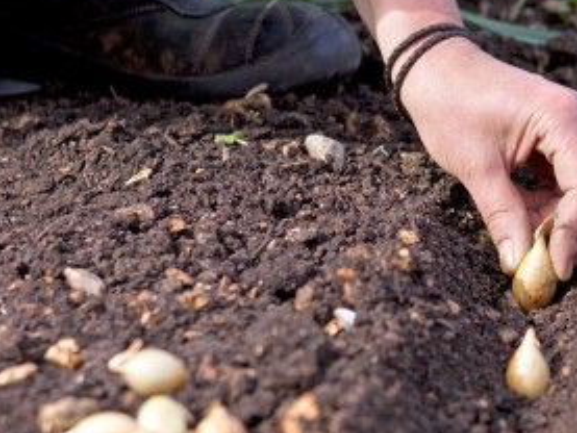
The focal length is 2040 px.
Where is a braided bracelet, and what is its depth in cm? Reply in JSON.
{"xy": [421, 48], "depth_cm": 127.0}
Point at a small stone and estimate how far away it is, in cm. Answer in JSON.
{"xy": [63, 415], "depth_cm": 105.2}
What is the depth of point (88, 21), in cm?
151.2
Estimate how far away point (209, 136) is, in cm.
138.4
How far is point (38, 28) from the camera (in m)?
1.519
